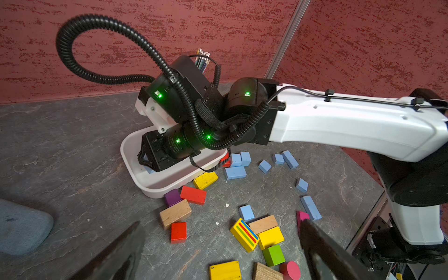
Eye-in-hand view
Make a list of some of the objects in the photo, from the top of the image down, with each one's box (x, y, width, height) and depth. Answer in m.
1. light blue block: [259, 160, 13, 14], 0.492 m
2. light blue block: [224, 166, 23, 14], 0.454 m
3. yellow wooden block: [193, 172, 25, 18], 0.408 m
4. light blue block: [296, 178, 12, 15], 0.485 m
5. red wooden block: [180, 186, 26, 19], 0.378 m
6. purple block: [164, 189, 18, 18], 0.347 m
7. light blue block: [300, 196, 22, 24], 0.443 m
8. natural wood block: [160, 200, 32, 30], 0.335 m
9. light blue block: [239, 205, 16, 18], 0.383 m
10. yellow wooden block: [230, 218, 29, 34], 0.343 m
11. red wooden block: [171, 222, 16, 22], 0.307 m
12. yellow wooden block: [258, 226, 26, 24], 0.361 m
13. green cube block: [262, 244, 23, 22], 0.327 m

